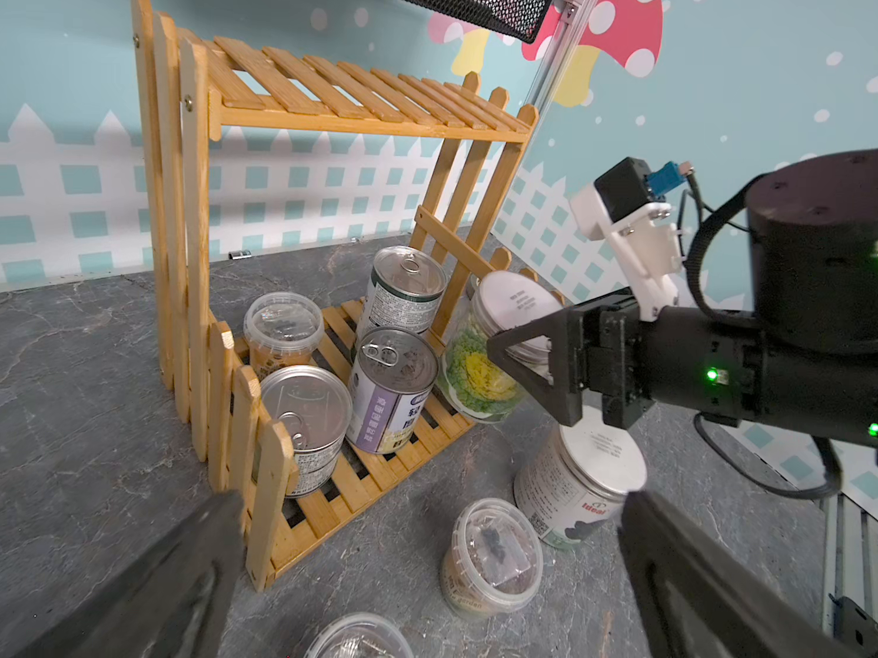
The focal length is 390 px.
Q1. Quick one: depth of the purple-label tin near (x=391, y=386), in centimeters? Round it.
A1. approx. 32 cm

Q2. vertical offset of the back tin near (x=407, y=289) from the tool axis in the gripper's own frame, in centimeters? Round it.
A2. 7 cm down

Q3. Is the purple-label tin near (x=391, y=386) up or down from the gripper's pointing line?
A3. down

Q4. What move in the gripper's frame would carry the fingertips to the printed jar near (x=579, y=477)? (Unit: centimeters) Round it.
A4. 13 cm right, 19 cm down and 17 cm forward

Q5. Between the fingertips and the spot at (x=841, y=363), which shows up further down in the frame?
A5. the fingertips

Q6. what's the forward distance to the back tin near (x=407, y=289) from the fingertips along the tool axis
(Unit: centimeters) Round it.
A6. approx. 26 cm

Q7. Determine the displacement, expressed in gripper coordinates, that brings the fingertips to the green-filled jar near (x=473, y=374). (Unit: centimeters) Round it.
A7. 4 cm right, 12 cm down and 21 cm forward

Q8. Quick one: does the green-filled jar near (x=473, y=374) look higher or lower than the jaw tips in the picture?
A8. higher

